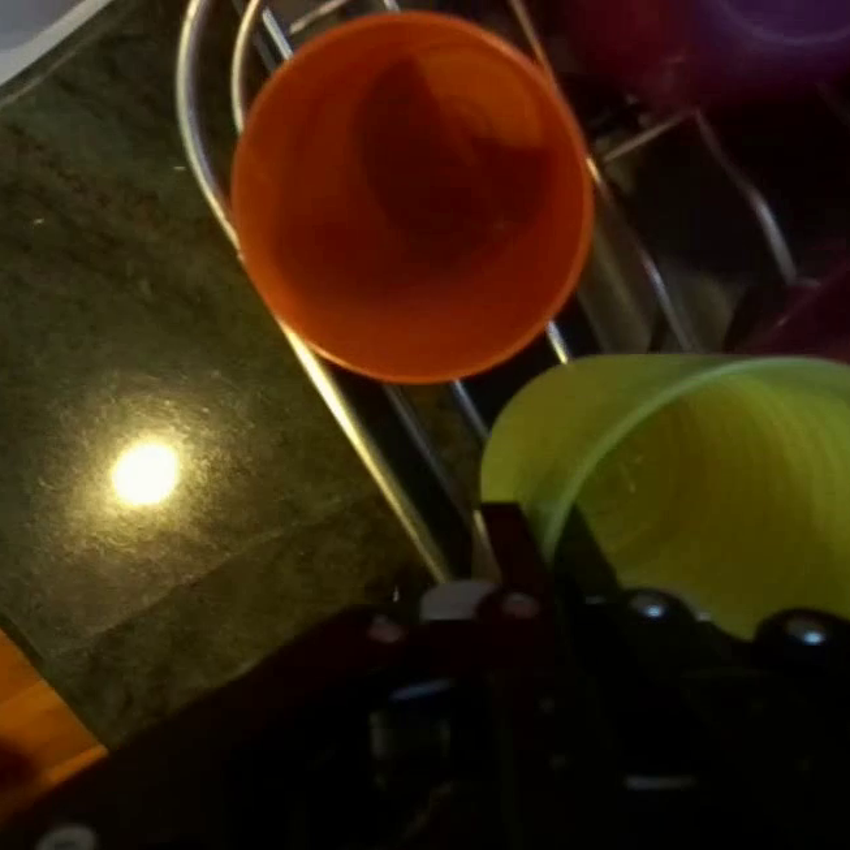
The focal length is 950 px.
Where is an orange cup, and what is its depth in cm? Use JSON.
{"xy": [410, 195], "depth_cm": 26.6}
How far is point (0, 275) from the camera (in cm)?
36.0
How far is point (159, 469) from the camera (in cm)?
38.9
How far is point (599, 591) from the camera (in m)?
0.136
